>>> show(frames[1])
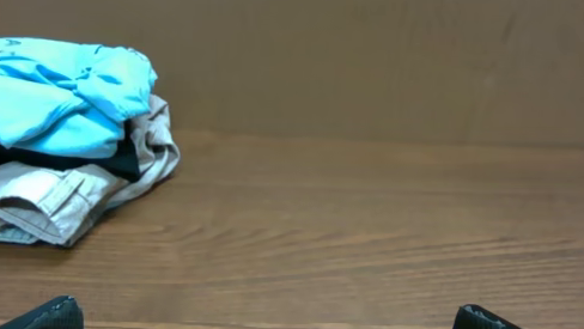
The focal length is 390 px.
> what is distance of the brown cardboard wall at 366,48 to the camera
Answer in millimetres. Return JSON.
{"result_mm": 564}
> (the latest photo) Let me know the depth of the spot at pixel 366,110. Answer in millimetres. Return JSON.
{"result_mm": 615}
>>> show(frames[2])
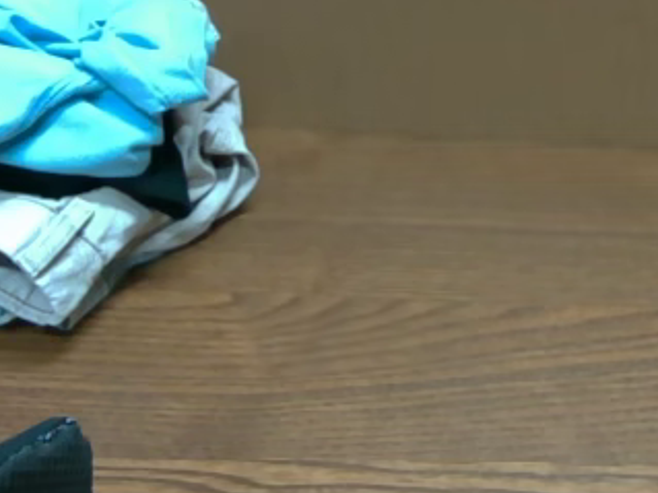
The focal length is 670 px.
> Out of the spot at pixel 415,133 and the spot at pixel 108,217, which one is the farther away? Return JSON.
{"result": "spot at pixel 415,133"}
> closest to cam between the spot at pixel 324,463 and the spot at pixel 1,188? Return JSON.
{"result": "spot at pixel 324,463"}
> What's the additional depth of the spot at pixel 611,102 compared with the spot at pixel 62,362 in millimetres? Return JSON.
{"result_mm": 210}
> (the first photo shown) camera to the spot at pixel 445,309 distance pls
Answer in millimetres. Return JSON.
{"result_mm": 329}
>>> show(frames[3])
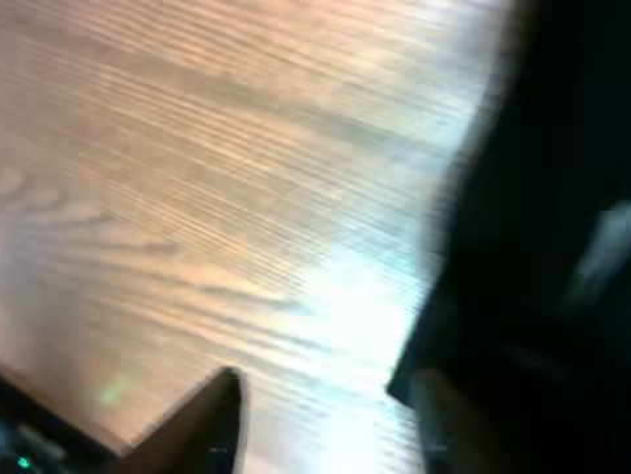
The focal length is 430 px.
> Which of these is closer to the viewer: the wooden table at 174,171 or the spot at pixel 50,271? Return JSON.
{"result": "wooden table at 174,171"}
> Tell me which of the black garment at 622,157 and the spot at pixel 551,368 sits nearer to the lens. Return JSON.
{"result": "black garment at 622,157"}
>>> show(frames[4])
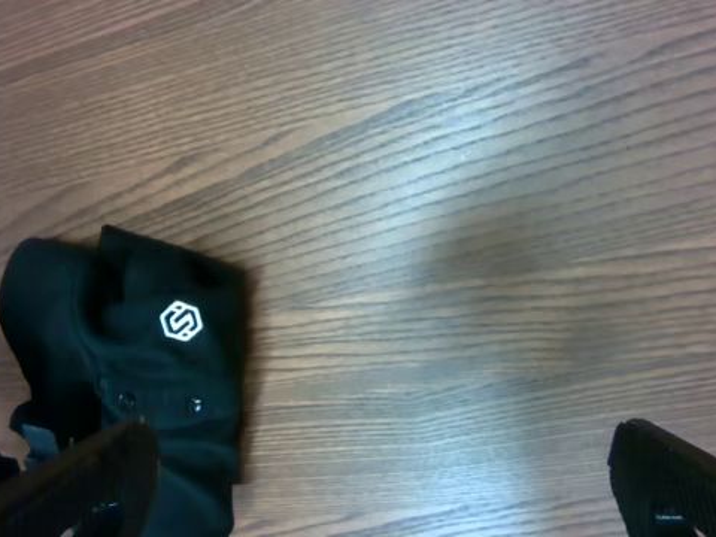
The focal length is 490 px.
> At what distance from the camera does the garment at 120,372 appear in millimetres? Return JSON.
{"result_mm": 331}
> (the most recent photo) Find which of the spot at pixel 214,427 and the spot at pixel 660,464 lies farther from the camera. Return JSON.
{"result": "spot at pixel 214,427"}
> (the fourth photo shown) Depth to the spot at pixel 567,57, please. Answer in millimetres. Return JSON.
{"result_mm": 279}
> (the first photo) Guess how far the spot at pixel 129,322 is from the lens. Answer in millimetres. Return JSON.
{"result_mm": 282}
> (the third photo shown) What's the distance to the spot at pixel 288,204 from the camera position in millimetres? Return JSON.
{"result_mm": 192}
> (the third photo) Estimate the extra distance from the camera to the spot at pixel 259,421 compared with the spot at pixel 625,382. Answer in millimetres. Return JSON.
{"result_mm": 101}
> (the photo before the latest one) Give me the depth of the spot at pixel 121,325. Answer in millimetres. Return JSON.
{"result_mm": 275}
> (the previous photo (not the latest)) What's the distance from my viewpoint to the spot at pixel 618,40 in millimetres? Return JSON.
{"result_mm": 124}
